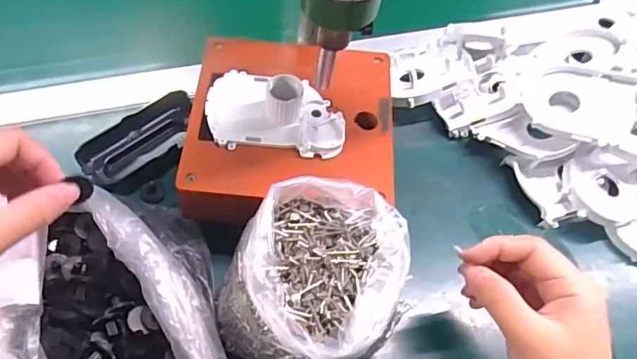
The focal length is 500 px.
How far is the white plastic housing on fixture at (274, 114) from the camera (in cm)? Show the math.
Opposite edges: (204, 106), (345, 121)
True size ≈ 10.3 cm
Apparent size = √((345 − 204)² + (121 − 106)²) = 142 px
Distance = focal length × true size ÷ apparent size = 500 × 10.3 ÷ 142 = 36.3 cm
